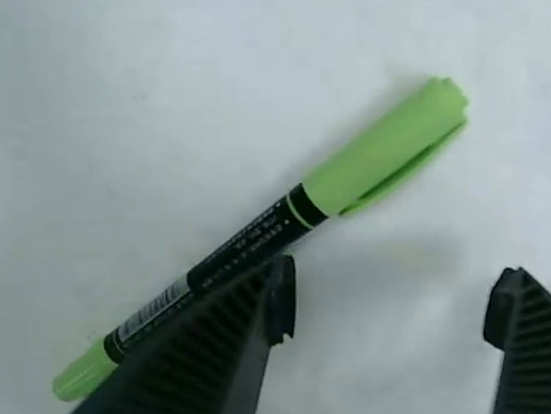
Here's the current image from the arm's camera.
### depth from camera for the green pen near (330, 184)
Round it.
about 13cm

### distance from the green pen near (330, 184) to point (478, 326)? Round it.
about 6cm

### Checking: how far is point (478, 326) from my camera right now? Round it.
about 14cm

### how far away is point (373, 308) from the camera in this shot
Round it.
about 15cm

